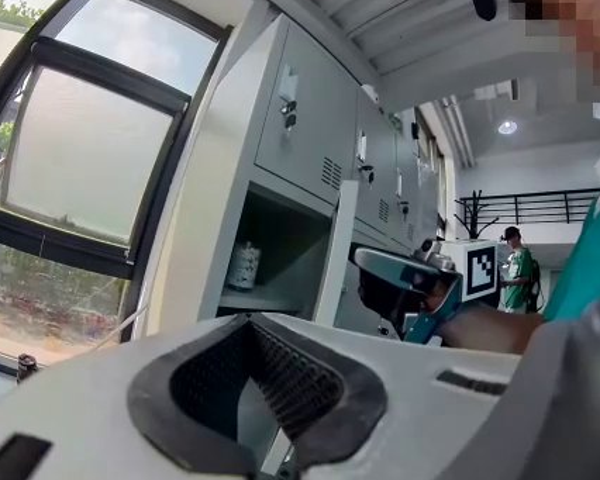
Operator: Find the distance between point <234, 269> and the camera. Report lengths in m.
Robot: 0.468
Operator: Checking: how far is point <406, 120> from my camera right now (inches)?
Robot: 90.1
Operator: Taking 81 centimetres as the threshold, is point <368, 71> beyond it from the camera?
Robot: Yes.
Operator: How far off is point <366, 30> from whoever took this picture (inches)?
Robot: 45.1
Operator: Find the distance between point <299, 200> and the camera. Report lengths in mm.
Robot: 425
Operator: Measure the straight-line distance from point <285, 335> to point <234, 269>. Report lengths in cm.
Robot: 40.1
